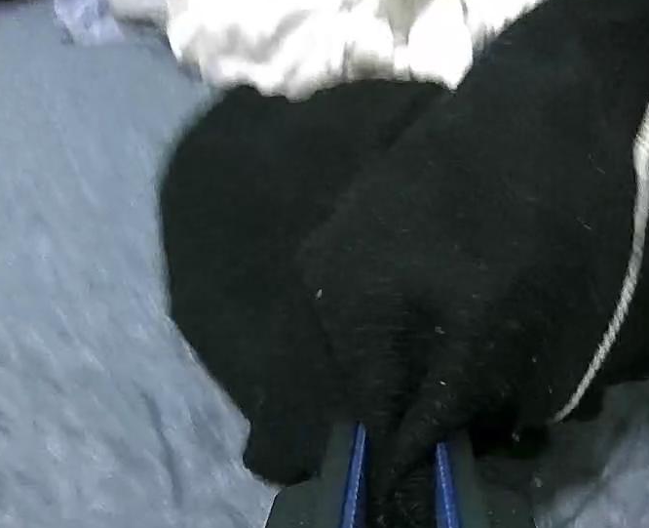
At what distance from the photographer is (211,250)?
35.8cm

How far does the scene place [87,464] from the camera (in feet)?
0.899

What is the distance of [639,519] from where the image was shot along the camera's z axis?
0.843 feet

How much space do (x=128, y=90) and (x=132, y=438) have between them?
353 millimetres

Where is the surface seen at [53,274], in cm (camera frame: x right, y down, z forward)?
(-17.5, 0.6, 35.9)

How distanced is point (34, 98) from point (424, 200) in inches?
19.86

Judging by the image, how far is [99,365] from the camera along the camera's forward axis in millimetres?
312

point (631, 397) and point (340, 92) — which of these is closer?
point (631, 397)

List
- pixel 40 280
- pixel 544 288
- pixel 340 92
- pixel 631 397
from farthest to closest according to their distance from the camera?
pixel 340 92 → pixel 40 280 → pixel 631 397 → pixel 544 288

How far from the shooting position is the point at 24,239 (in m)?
0.381

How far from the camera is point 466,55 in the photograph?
53.8 cm

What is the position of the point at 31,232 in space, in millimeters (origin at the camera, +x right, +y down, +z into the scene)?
(-205, -22, 384)

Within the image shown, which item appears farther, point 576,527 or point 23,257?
point 23,257

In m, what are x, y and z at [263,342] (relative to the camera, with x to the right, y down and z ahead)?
(-0.032, 0.040, 0.309)

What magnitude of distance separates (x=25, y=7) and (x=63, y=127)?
36.4cm

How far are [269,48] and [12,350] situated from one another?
0.334 m

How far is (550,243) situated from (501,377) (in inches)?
1.21

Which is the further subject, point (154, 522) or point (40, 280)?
point (40, 280)

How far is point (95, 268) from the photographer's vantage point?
36.3 cm

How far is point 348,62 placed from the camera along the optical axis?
0.527m

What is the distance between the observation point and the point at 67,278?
1.169ft

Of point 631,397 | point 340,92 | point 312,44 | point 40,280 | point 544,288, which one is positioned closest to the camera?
point 544,288

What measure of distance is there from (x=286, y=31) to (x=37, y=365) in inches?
13.58
